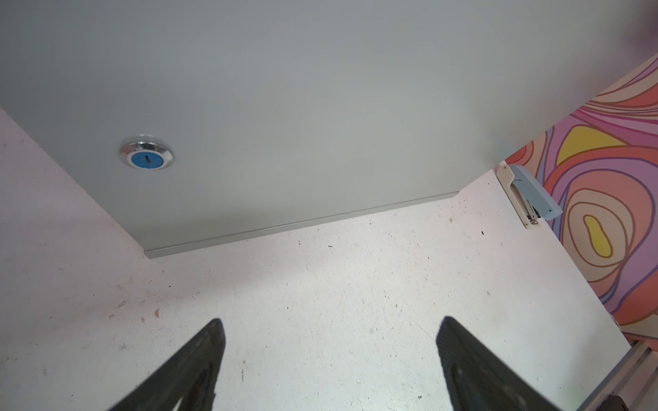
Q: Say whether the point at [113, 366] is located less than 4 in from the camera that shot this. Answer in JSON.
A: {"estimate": false}
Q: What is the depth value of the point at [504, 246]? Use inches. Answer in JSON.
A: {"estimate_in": 19.0}
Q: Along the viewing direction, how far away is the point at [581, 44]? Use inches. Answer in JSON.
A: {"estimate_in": 7.5}
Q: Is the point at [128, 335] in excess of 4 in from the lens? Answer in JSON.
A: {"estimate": true}
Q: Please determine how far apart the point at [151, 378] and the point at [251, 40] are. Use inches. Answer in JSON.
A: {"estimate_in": 5.0}
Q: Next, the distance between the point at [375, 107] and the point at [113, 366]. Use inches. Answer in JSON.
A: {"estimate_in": 12.8}
